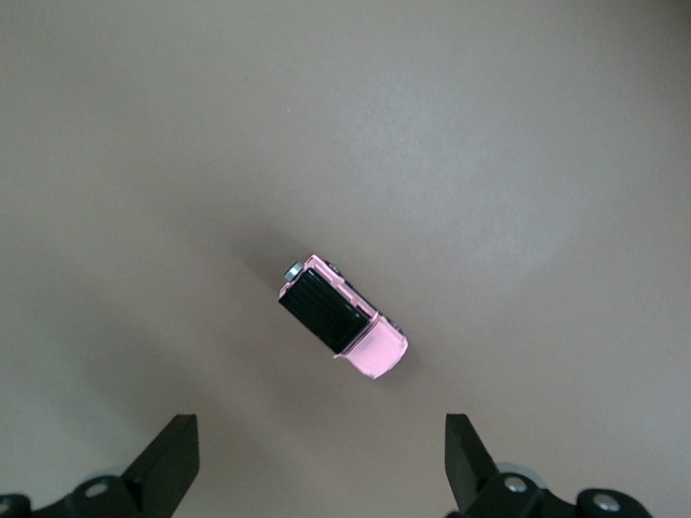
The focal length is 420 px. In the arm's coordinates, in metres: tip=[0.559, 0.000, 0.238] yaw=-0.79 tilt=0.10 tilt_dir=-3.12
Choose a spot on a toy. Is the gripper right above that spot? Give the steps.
Toy: at (343, 315)
Spot straight below the gripper: (353, 297)
Error right in the image: about -0.008 m
Error up in the image: about -0.012 m
Image right, in the arm's axes = (cos(yaw), sin(yaw)) = (cos(-0.79), sin(-0.79)) = (0.704, -0.710)
Image up, in the arm's axes = (-sin(yaw), cos(yaw)) = (0.710, 0.704)
Move = error right * image right + error up * image up = -0.008 * (0.704, -0.710) + (-0.012) * (0.710, 0.704) = (-0.014, -0.003) m
Target = tip + move = (0.559, 0.000) + (-0.014, -0.003) = (0.545, -0.003) m
Distance to move = sqrt((-0.014)^2 + (-0.003)^2) = 0.014 m
Lined up (within 0.02 m)? 0.014 < 0.02, so yes
